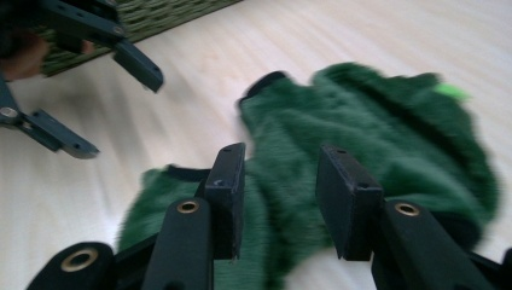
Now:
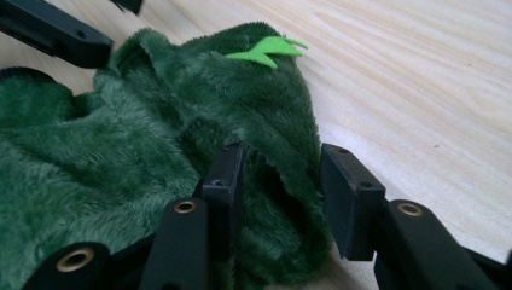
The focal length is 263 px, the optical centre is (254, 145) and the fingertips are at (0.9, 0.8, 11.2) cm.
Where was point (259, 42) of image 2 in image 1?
[438, 85]
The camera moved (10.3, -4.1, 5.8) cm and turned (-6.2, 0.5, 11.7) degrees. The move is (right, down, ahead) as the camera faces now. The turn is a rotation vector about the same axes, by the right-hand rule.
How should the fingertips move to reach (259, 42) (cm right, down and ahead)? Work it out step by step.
Match in image 1: (438, 85)
Lens distortion: small
Corrected for the turn = (438, 85) rotated by (6.2, -0.5, -11.7) degrees = (422, 17)
Parallax in x = 422 − 259 = 163 px
Pixels from centre = 422 − 254 = 168 px
Depth = (focal length × move right − pixels from centre × move ahead) ÷ parallax = (263 × 10.3 − 168 × 5.8) ÷ 163 = (2708.9 − 974.4) ÷ 163 = 1734.5 ÷ 163 = 10.6 cm
Right of the camera = (x − centre x) × depth ÷ focal length = (259 − 254) × 10.6 ÷ 263 = 0.2 cm
Down from the camera = (y − centre y) × depth ÷ focal length = (42 − 145) × 10.6 ÷ 263 = -4.2 cm
From the fingertips = (right, down, depth) − fingertips = (0.2, -4.2, 10.6) − (0.9, 0.8, 11.2) = (-0.7, -5.0, -0.6) cm
Between the fingers? no
